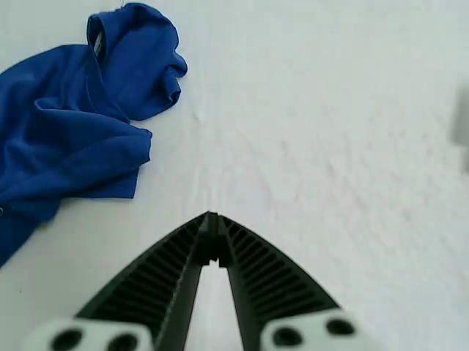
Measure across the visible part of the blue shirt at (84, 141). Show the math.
Real size ≈ 15.3 cm
Edges: (38, 53), (114, 197)
Size in the image = √((114 - 38)² + (197 - 53)²) = 163 px
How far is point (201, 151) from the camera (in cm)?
29.7
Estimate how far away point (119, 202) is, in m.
0.300
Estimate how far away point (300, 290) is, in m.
0.091
